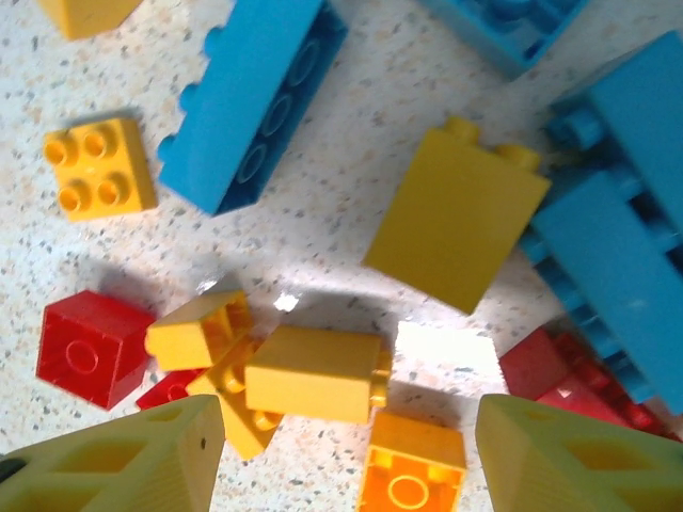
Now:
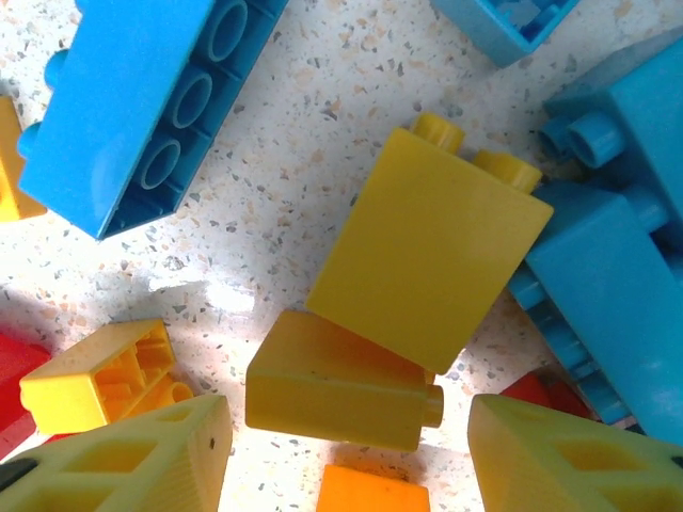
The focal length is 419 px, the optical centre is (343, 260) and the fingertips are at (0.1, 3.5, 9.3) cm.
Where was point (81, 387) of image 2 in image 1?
[193, 332]
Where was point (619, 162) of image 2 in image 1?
[605, 147]
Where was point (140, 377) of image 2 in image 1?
[229, 333]
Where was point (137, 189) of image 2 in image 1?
[235, 183]
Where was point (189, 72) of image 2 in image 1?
[278, 94]
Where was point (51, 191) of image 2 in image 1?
[180, 183]
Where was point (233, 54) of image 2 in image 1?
[306, 79]
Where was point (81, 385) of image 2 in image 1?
[193, 331]
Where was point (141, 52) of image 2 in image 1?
[246, 84]
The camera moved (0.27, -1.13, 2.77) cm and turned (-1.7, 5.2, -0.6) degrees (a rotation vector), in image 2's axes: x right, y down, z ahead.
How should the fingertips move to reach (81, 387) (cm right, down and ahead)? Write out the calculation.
Match in image 1: (193, 332)
Lens distortion: small
Without the rotation = (193, 332) rotated by (1.7, -5.2, 0.6) degrees = (149, 320)
Disparity in x = 149 - 81 = 68 px
Pixels from centre = 149 - 343 = -194 px
Depth = (focal length * move right - pixels from centre * move ahead) / disparity = (419 * 0.27 - (-194) * 2.77) / 68 = (113.13 - (-537.38)) / 68 = 650.51 / 68 = 9.6 cm
Right of the camera = (x - centre x) * depth / focal length = (81 - 343) * 9.6 / 419 = -6.0 cm
Down from the camera = (y - centre y) * depth / focal length = (387 - 260) * 9.6 / 419 = 2.9 cm
Offset = (right, down, depth) - fingertips = (-6.0, 2.9, 9.6) - (0.1, 3.5, 9.3) = (-6.1, -0.6, 0.3) cm
Between the fingers? no
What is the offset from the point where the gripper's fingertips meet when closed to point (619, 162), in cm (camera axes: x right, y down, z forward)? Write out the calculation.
Match in image 1: (605, 147)
Lens distortion: small
Without the rotation = (605, 147) rotated by (1.7, -5.2, 0.6) degrees = (558, 142)
Disparity in x = 558 - 619 = -61 px
Pixels from centre = 558 - 343 = 215 px
Depth = (focal length * move right - pixels from centre * move ahead) / disparity = (419 * 0.27 - 215 * 2.77) / (-61) = (113.13 - 595.55) / (-61) = -482.42 / (-61) = 7.9 cm
Right of the camera = (x - centre x) * depth / focal length = (619 - 343) * 7.9 / 419 = 5.2 cm
Down from the camera = (y - centre y) * depth / focal length = (162 - 260) * 7.9 / 419 = -1.8 cm
Offset = (right, down, depth) - fingertips = (5.2, -1.8, 7.9) - (0.1, 3.5, 9.3) = (5.1, -5.3, -1.4) cm
Between the fingers? no
